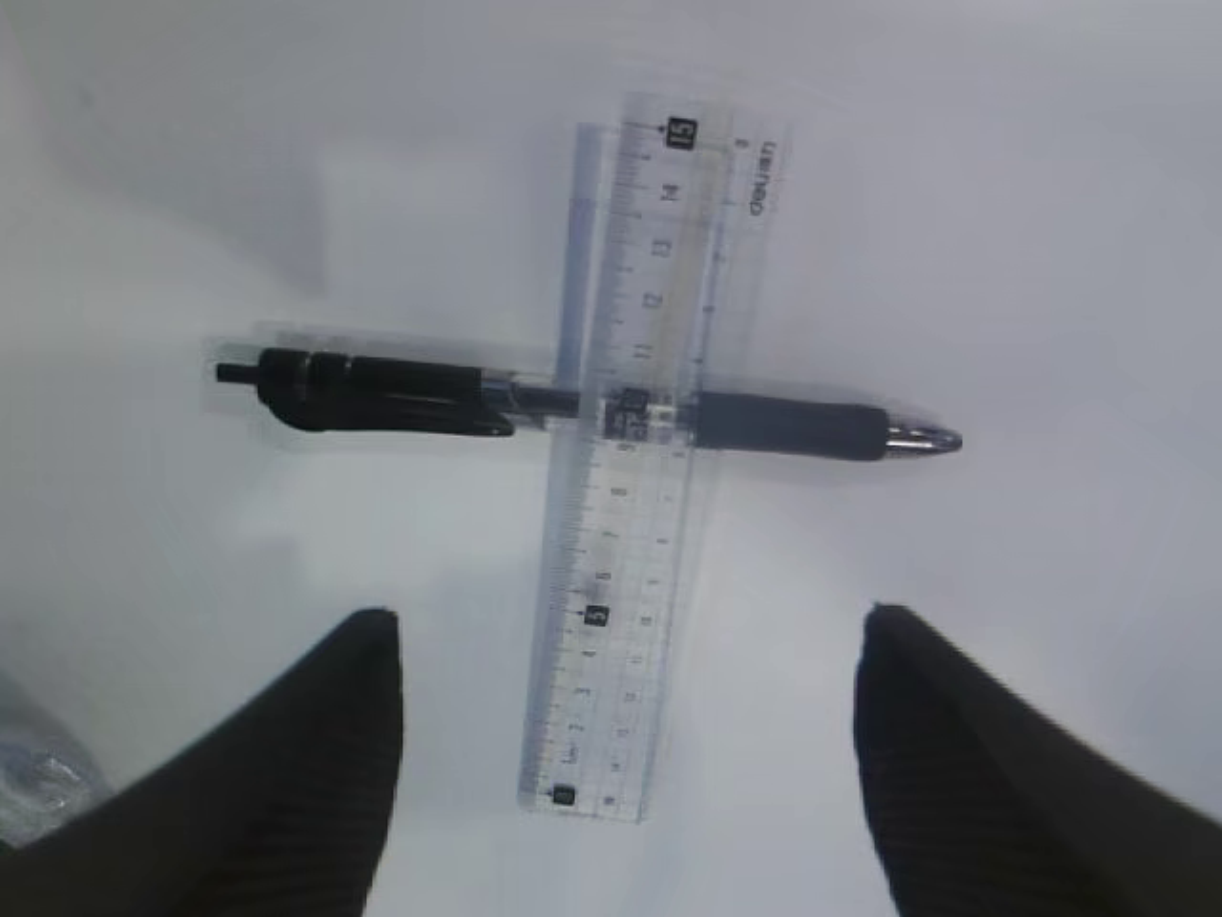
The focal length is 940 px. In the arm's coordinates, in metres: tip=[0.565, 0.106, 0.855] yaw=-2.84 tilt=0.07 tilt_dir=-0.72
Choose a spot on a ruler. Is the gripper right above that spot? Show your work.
Ruler: at (640, 480)
Where the gripper would land: (639, 473)
Gap right in the image ≈ 0.000 m
Gap up in the image ≈ -0.002 m
Image right, in the arm's axes = (cos(yaw), sin(yaw)) = (cos(-2.84), sin(-2.84)) = (-0.955, -0.297)
Image up, in the arm's axes = (-sin(yaw), cos(yaw)) = (0.297, -0.955)
Move = gap right × image right + gap up × image up = 0.000 × (-0.955, -0.297) + (-0.002) × (0.297, -0.955) = (-0.001, 0.002) m
New position = tip + move = (0.565, 0.106) + (-0.001, 0.002) = (0.564, 0.108) m
Length of the move = √((-0.001)² + 0.002²) = 0.002 m
Lined up (within 0.02 m)? 0.002 < 0.02, so yes
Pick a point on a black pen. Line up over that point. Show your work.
Black pen: at (575, 405)
Where the gripper would land: (639, 473)
Gap right in the image ≈ -0.013 m
Gap up in the image ≈ 0.015 m
Image right, in the arm's axes = (cos(yaw), sin(yaw)) = (cos(-2.84), sin(-2.84)) = (-0.955, -0.297)
Image up, in the arm's axes = (-sin(yaw), cos(yaw)) = (0.297, -0.955)
Move = gap right × image right + gap up × image up = -0.013 × (-0.955, -0.297) + 0.015 × (0.297, -0.955) = (0.017, -0.010) m
New position = tip + move = (0.565, 0.106) + (0.017, -0.010) = (0.582, 0.096) m
Length of the move = √(0.017² + (-0.010)²) = 0.01972 m
Lined up before moving (within 0.02 m)? 0.01972 < 0.02, so yes
